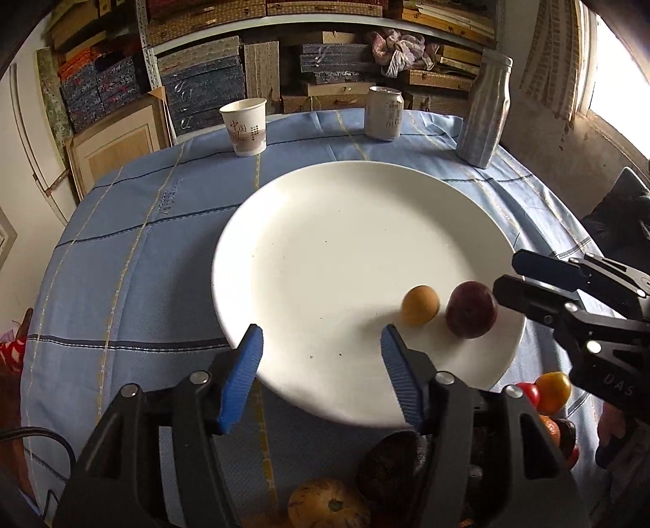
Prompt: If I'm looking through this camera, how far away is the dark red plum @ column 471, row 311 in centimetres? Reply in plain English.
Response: Around 13.8 centimetres.

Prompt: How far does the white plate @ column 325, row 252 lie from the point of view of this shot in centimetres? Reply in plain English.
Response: Close to 21.7 centimetres.

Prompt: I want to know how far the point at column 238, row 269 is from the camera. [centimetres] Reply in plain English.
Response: Approximately 18.2 centimetres.

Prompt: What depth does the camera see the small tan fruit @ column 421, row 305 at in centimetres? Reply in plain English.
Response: The camera is 15.7 centimetres from the small tan fruit @ column 421, row 305.

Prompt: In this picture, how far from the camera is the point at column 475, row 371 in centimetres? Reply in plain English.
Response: It's roughly 13.3 centimetres from the lens.

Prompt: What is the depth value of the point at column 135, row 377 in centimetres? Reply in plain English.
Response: Close to 14.9 centimetres.

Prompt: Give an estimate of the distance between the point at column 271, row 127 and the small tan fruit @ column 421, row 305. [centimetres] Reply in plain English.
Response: It comes to 42.2 centimetres.

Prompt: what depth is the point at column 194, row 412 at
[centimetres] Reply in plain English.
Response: Maybe 5.7 centimetres.

